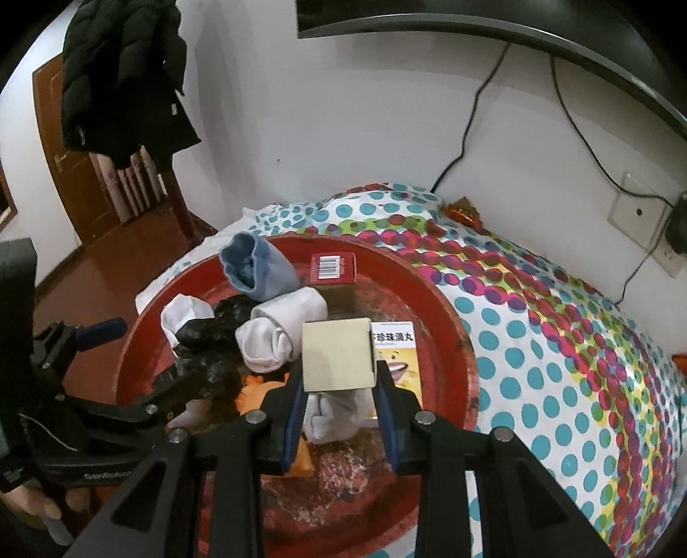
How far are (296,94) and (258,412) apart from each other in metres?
0.634

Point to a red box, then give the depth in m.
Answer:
(332, 268), 0.253 m

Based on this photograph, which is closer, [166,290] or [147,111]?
[166,290]

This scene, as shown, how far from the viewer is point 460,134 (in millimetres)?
320

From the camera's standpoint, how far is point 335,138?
48.7 centimetres

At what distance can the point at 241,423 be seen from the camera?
7.1 cm

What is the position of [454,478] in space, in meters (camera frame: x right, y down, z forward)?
(0.029, 0.045, 0.050)

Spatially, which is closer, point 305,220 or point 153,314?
point 153,314

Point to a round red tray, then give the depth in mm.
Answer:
(446,326), 221 mm

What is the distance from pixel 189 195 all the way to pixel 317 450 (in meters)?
1.706

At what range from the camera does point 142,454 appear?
3.38 inches

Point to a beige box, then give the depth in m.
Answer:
[337, 353], 0.105 m

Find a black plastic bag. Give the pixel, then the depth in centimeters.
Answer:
[214, 338], 19.0 centimeters

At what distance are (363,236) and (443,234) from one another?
122 mm

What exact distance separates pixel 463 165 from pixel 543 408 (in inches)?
14.16

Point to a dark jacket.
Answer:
(120,77)

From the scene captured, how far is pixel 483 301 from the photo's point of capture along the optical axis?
0.911 feet

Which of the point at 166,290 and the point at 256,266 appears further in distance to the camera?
the point at 166,290

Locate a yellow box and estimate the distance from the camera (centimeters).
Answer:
[396,356], 20.1 centimeters

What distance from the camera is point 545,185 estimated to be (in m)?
0.270

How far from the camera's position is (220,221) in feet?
4.074

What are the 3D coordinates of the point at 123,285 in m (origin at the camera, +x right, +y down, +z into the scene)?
(-1.429, -0.073, 1.317)

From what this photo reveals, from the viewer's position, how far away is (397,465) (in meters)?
0.065
